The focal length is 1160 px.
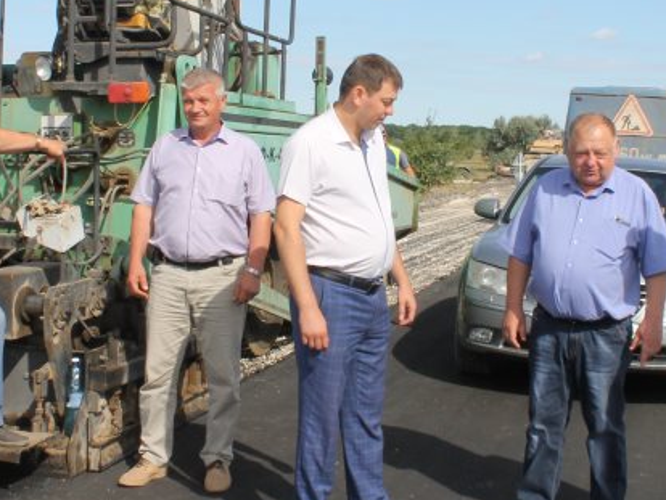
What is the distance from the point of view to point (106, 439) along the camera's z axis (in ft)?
19.2

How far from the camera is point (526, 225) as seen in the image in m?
5.37

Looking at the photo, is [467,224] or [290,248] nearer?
[290,248]

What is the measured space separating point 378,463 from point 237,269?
1.27 m

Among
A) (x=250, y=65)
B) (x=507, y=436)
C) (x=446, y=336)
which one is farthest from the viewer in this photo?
(x=446, y=336)

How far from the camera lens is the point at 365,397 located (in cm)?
491

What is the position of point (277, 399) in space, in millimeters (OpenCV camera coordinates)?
(-360, 956, 7521)

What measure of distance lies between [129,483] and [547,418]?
77.2 inches

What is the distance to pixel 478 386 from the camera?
8261 millimetres

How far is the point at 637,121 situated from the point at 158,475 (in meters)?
20.0

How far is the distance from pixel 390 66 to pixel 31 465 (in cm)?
275

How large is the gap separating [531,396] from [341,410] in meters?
0.92

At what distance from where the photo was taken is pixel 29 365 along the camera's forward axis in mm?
5820

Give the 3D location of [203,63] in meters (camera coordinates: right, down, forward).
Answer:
(-0.84, -1.21, 7.45)

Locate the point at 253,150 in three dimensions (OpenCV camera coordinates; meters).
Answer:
(-0.40, -0.50, 5.74)

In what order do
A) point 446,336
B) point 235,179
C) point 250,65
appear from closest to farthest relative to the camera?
point 235,179, point 250,65, point 446,336

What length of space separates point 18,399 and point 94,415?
16.0 inches

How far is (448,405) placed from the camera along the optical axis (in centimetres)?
764

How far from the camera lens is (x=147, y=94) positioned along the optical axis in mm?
6286

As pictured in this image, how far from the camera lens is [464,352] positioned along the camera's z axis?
8.33 m

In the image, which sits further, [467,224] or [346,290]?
[467,224]

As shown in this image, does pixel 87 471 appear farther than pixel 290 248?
Yes

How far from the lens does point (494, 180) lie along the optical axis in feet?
147
